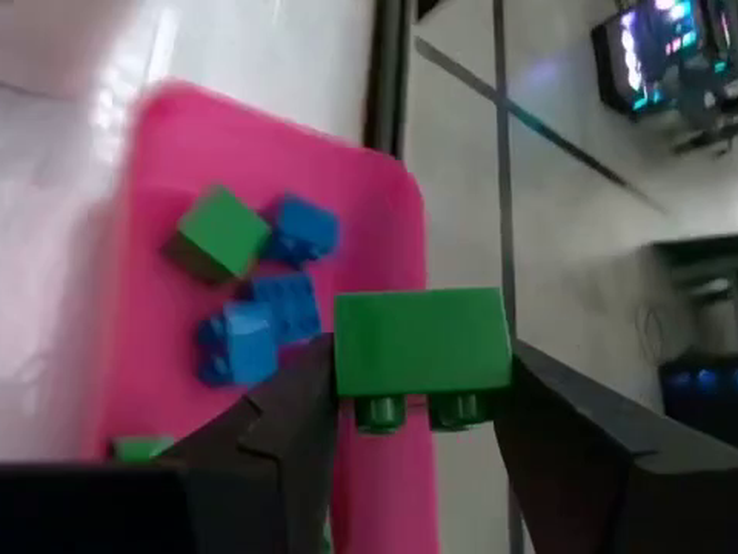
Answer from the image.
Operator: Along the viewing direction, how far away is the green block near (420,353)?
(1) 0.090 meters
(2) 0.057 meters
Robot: 1
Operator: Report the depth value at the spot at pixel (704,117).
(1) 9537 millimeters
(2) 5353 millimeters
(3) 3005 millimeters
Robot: 3
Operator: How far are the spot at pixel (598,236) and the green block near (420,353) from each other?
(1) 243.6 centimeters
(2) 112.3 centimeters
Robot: 1
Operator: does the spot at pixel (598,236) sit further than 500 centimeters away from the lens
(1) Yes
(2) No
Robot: 2
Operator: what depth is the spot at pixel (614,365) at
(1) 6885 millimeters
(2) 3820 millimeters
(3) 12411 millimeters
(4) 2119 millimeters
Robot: 4
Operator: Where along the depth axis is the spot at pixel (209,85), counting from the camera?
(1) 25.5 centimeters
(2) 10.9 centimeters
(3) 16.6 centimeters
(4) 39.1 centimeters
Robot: 1
